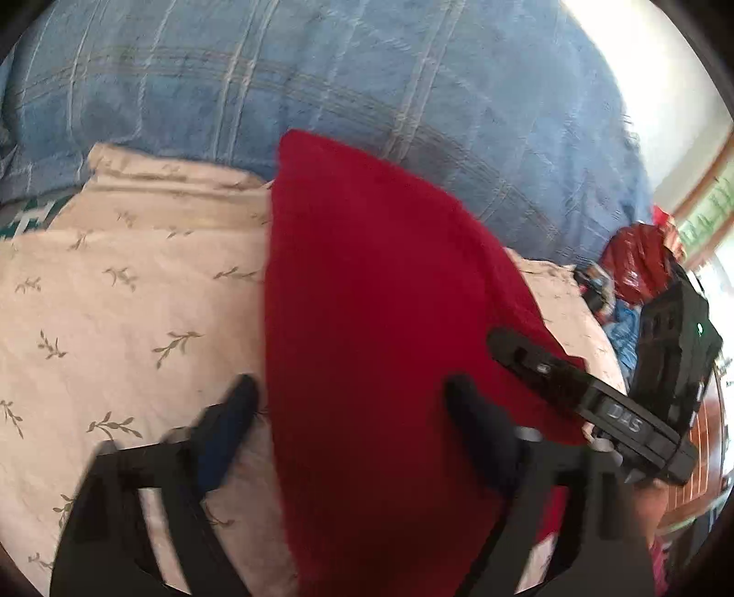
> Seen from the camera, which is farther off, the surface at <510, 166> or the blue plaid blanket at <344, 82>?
surface at <510, 166>
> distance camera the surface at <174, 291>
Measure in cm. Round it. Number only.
12
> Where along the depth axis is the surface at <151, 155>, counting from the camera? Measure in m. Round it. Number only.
0.16
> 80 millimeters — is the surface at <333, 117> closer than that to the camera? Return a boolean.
False
